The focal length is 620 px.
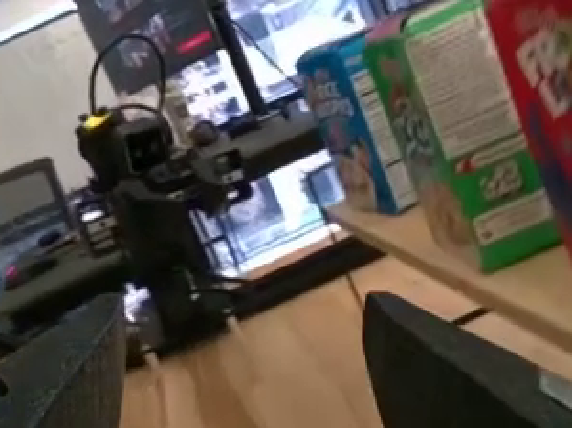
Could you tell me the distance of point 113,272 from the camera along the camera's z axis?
1.107 m

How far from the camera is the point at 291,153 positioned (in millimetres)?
1198

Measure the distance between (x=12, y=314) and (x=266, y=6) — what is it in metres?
3.095

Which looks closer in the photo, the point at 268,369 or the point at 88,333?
the point at 88,333

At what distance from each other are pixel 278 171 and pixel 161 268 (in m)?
0.487

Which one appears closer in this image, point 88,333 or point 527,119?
point 88,333

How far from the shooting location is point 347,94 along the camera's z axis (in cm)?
42.8

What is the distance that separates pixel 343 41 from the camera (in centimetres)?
42.6

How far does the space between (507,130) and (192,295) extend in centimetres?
54.7

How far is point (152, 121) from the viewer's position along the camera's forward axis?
61.1cm

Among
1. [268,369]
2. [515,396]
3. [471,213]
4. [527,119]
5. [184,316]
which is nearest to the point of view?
[515,396]

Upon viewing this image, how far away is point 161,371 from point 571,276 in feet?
1.762

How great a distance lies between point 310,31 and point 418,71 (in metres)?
3.695

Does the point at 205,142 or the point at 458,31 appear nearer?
the point at 458,31

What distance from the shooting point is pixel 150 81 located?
4.639 ft

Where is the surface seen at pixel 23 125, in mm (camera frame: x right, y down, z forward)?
(-1477, -503, 3312)

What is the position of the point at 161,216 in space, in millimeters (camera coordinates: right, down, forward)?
(-117, 3, 570)

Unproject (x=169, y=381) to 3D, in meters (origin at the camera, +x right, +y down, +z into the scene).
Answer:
(-0.133, 0.188, 0.686)

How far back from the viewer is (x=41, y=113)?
10.909 feet

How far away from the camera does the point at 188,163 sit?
0.619m

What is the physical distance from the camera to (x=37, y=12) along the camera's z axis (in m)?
3.558

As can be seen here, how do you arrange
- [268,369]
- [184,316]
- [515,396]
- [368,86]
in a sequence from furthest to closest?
[184,316]
[268,369]
[368,86]
[515,396]

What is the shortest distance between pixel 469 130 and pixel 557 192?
7.7 centimetres
